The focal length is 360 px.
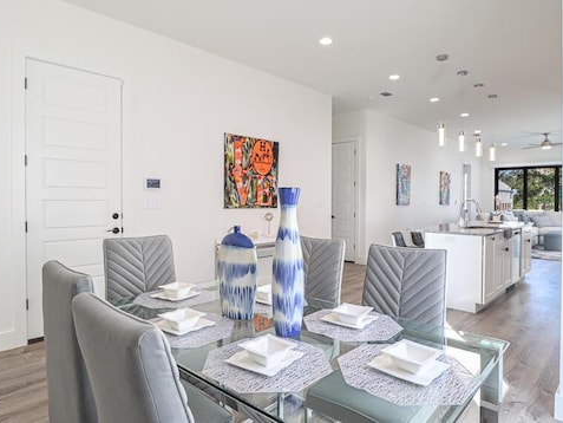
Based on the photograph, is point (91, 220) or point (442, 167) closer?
point (91, 220)

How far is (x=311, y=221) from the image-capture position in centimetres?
539

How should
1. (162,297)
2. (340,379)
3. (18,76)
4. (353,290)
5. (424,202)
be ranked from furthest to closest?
(424,202) → (353,290) → (18,76) → (162,297) → (340,379)

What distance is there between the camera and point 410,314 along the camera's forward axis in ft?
6.11

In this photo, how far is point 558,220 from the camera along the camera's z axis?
384 inches

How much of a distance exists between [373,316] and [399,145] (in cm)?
629

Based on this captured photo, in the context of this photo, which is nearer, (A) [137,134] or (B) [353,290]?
(A) [137,134]

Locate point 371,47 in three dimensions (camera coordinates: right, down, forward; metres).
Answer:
(0.95, -1.73, 3.86)

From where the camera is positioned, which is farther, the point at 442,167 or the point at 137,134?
the point at 442,167

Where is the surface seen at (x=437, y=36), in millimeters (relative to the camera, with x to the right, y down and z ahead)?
(1522, -1711, 3550)

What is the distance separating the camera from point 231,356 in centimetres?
123

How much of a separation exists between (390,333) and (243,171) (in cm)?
326

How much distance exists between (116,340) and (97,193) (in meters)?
2.90

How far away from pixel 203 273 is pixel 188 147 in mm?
1388

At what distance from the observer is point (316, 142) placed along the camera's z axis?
17.9ft

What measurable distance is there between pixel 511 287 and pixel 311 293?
13.1ft

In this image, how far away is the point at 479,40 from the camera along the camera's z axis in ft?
11.9

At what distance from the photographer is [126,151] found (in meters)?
3.43

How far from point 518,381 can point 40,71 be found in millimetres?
4215

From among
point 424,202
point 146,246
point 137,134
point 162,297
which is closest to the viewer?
point 162,297

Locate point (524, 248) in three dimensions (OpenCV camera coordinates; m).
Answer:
(3.48, 0.53, 5.19)

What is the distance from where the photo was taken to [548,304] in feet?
13.9

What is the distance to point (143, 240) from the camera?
2369 millimetres
